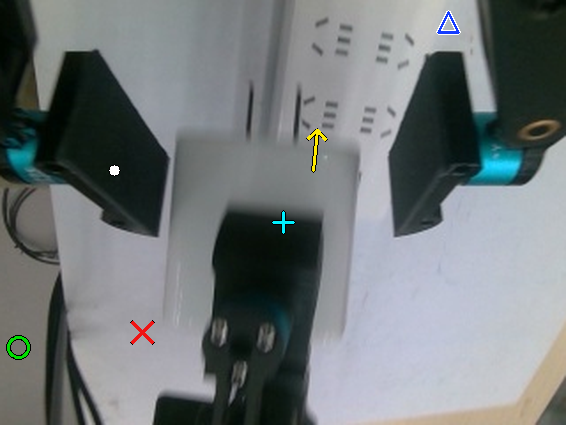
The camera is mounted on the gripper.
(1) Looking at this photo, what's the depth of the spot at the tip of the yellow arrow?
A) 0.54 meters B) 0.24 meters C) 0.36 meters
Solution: B) 0.24 meters
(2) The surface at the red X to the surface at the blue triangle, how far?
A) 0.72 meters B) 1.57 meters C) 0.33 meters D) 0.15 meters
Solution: C) 0.33 meters
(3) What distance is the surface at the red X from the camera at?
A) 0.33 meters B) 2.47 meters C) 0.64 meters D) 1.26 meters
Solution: A) 0.33 meters
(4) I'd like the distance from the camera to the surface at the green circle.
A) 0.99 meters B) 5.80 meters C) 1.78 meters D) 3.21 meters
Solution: A) 0.99 meters
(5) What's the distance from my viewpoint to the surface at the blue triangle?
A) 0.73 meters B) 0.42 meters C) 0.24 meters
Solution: C) 0.24 meters
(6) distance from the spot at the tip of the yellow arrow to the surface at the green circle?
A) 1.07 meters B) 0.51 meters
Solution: A) 1.07 meters
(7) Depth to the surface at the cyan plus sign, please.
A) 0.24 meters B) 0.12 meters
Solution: B) 0.12 meters
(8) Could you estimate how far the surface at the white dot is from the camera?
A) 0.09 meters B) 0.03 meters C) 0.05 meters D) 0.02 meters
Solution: A) 0.09 meters
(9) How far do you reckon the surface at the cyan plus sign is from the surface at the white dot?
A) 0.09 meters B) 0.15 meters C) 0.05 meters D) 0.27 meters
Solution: C) 0.05 meters
